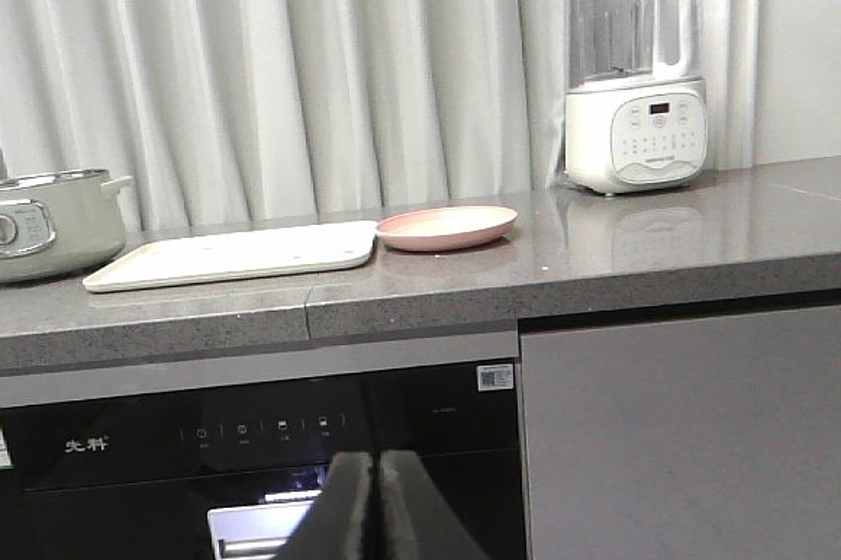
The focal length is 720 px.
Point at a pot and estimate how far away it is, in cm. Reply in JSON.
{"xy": [36, 225], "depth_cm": 98.8}
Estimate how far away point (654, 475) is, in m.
0.838
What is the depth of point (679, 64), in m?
1.132
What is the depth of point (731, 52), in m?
1.267
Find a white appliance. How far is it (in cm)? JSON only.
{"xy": [635, 126], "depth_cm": 111.9}
